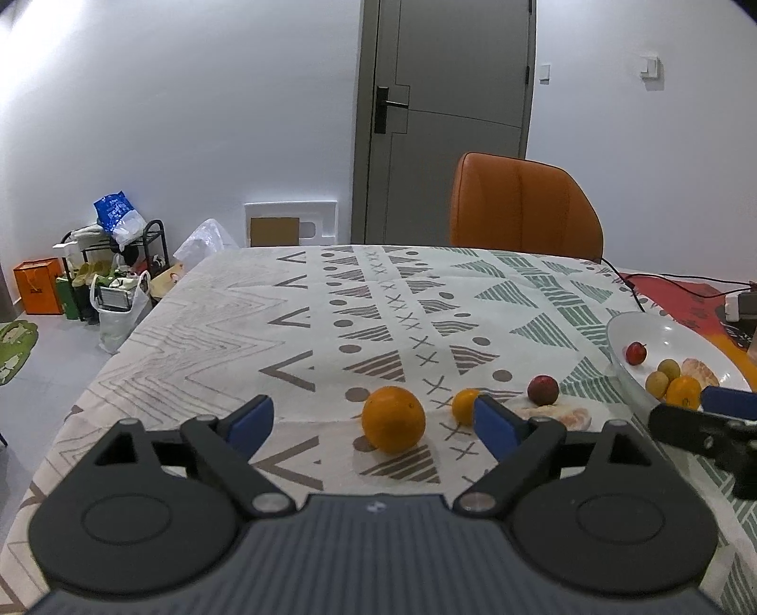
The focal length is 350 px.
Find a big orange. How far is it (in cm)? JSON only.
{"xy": [393, 419], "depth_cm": 19.8}
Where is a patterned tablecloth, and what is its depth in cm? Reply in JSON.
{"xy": [331, 308], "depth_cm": 36.1}
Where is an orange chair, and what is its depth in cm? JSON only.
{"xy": [523, 208], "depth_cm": 80.8}
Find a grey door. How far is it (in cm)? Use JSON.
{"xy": [445, 118], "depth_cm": 147.0}
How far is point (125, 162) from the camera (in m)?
1.340
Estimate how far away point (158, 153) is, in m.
1.361
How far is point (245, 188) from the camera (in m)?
1.530
